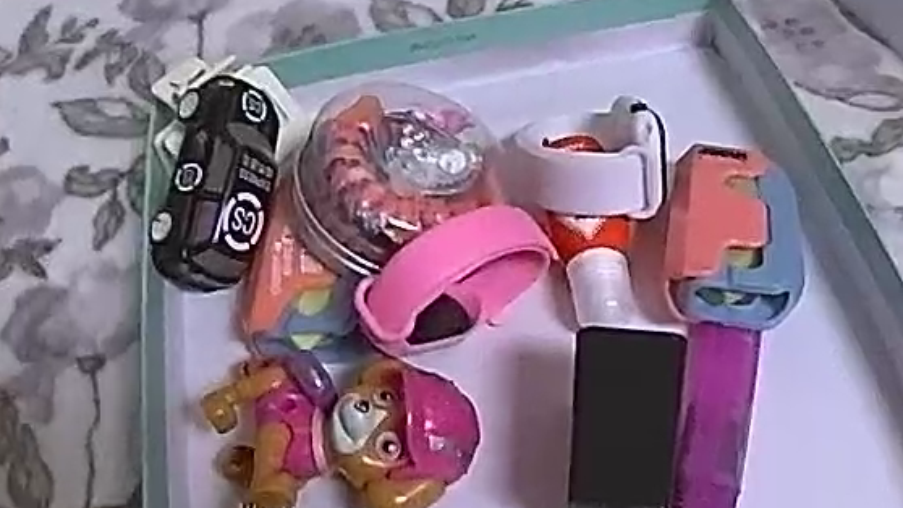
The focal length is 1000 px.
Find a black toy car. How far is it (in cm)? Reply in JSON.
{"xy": [209, 227], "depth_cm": 31.5}
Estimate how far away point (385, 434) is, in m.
0.267
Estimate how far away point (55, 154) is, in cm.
40.6
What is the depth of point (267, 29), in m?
0.432
